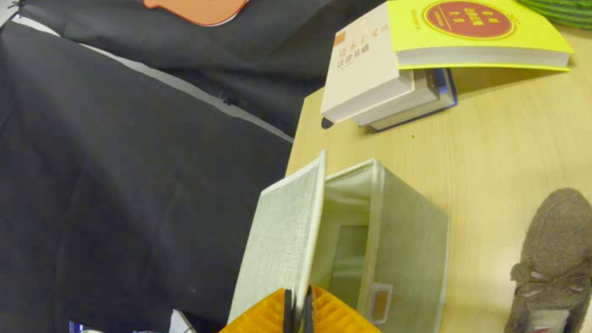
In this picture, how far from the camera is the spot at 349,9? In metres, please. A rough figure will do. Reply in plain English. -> It's about 0.58 m away.
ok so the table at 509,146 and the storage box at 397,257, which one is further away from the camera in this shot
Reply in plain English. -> The table is deeper.
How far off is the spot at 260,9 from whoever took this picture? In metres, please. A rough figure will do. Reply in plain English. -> 0.63 m, roughly.
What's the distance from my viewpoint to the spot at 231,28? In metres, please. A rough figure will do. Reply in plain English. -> Depth: 0.71 m.
